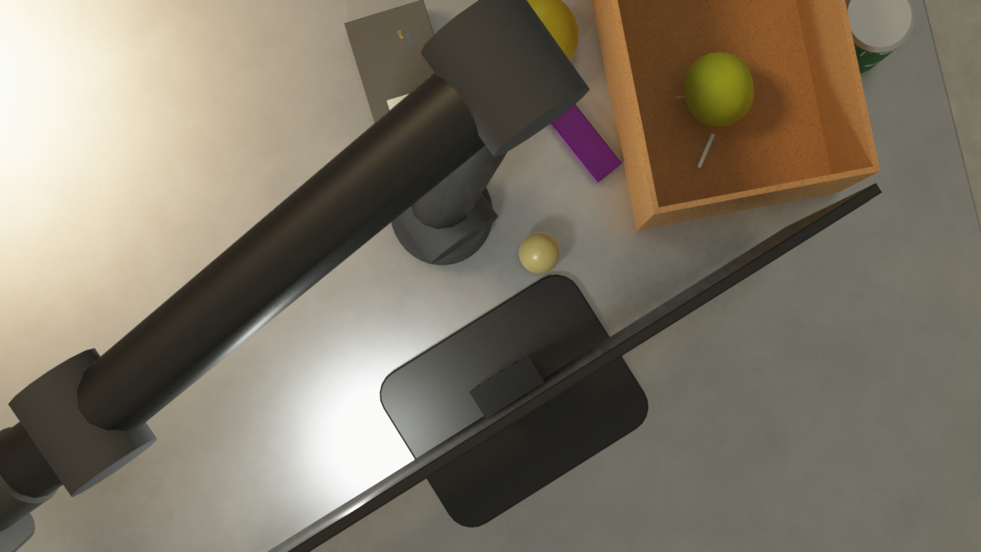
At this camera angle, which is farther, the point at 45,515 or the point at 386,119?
the point at 45,515

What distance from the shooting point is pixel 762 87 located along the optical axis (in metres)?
1.646

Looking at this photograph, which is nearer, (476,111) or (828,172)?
(476,111)

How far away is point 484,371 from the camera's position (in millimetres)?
1624

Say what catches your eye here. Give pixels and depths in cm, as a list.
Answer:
- block (586, 144): 162.6 cm
- ball (539, 252): 160.0 cm

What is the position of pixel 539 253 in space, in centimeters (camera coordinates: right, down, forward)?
(4.6, -2.1, 160.0)

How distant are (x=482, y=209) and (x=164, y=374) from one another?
1.365 ft

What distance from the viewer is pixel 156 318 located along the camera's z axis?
1.174 meters

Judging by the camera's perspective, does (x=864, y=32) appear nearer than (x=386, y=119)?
No

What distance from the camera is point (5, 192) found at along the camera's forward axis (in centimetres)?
164.3

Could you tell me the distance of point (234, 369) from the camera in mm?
1633

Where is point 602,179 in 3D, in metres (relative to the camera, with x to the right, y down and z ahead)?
(0.108, -0.093, 1.640)

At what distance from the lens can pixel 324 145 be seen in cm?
164.6

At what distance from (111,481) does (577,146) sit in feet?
1.803

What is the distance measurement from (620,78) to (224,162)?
39.8cm

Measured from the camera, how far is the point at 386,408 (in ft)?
5.320

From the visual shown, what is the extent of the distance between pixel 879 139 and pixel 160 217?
700mm

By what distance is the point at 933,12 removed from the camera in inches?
97.82
